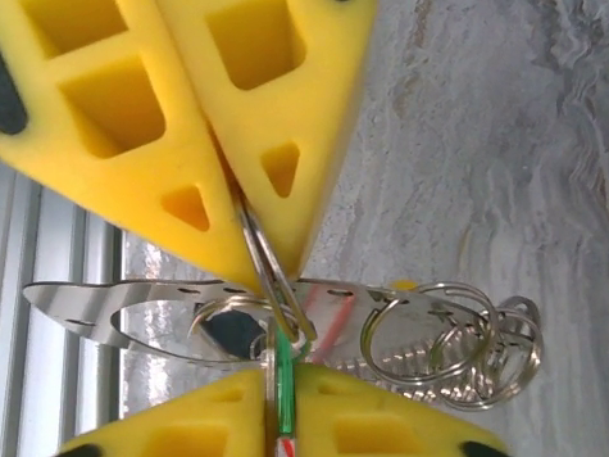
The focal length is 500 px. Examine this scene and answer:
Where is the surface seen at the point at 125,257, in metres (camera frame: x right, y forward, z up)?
(-0.099, 0.273, -0.016)

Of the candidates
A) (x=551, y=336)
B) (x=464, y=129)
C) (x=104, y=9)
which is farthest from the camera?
(x=464, y=129)

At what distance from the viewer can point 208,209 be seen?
0.200 feet

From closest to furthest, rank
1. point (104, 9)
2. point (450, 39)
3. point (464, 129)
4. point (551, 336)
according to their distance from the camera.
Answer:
1. point (104, 9)
2. point (551, 336)
3. point (464, 129)
4. point (450, 39)

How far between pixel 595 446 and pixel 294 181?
233 mm

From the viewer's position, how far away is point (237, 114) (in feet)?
0.195

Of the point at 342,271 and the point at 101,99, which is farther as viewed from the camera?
the point at 342,271

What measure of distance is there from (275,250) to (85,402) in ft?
0.748

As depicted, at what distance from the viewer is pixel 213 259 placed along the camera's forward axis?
6.3 centimetres

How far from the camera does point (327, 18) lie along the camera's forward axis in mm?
60

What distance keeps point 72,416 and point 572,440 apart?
0.232 meters

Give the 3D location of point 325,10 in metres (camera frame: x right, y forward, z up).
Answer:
(0.002, 0.059, 0.026)

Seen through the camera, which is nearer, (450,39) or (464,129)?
(464,129)

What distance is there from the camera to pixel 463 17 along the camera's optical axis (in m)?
0.320

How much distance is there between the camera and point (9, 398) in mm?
249

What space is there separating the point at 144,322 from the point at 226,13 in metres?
0.226

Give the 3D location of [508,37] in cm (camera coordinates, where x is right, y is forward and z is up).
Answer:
(12.7, 31.2, 11.9)

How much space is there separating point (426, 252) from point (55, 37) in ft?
0.748

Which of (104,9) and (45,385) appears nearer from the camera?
(104,9)

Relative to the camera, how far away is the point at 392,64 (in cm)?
30.9

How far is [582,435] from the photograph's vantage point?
231 mm

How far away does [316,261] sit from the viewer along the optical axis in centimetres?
26.6

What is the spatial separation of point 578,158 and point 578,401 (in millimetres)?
127
